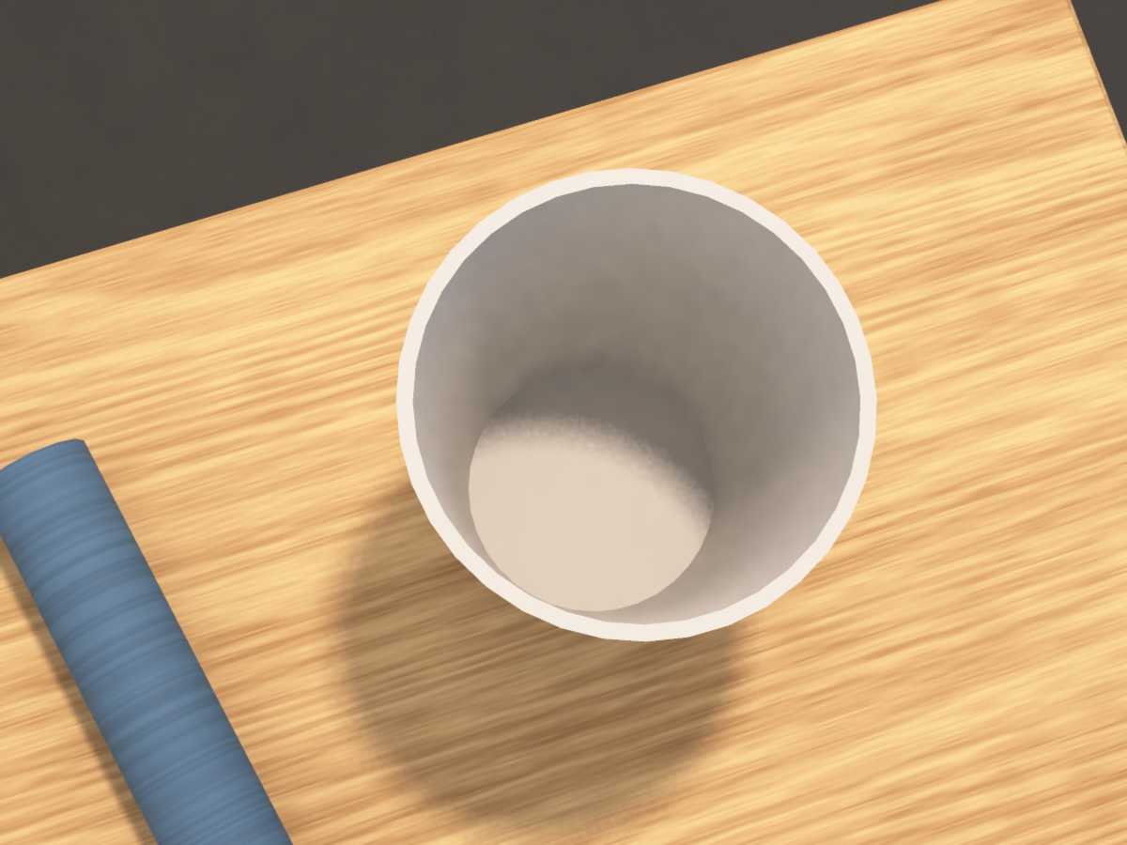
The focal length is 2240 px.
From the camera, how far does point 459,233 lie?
51.6 centimetres

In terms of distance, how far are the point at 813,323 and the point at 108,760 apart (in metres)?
0.184

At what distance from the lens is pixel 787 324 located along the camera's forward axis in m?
0.436

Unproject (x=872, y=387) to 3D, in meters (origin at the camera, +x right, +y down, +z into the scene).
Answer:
(0.057, -0.006, 0.410)

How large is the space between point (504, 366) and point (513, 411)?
23mm

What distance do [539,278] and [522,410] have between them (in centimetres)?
6.3

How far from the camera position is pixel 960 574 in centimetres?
50.9

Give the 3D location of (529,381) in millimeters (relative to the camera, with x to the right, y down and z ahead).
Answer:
(-8, -9, 505)

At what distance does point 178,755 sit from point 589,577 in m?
0.099

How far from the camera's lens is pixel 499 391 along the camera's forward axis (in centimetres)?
49.4

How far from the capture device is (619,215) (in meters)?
0.428

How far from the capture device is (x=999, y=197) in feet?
1.730

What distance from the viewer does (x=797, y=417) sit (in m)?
0.445

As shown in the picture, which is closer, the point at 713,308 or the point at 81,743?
the point at 713,308

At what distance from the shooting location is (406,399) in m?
0.403

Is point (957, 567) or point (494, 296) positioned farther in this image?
point (957, 567)

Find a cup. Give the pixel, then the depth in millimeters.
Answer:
(636, 405), 507 millimeters

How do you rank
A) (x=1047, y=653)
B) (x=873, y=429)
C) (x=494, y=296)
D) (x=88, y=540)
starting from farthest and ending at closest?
(x=1047, y=653), (x=88, y=540), (x=494, y=296), (x=873, y=429)
